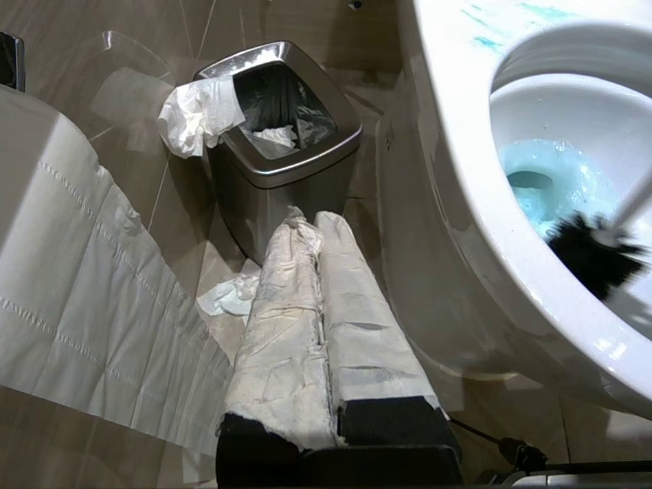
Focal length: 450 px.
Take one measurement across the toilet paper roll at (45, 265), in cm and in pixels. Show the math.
Real size ≈ 10.2 cm
Opposite edges: (11, 388), (83, 134)
Apparent size = √((83 - 11)² + (388 - 134)²) = 264 px
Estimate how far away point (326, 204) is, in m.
0.682
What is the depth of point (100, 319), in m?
0.218
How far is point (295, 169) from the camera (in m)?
0.562
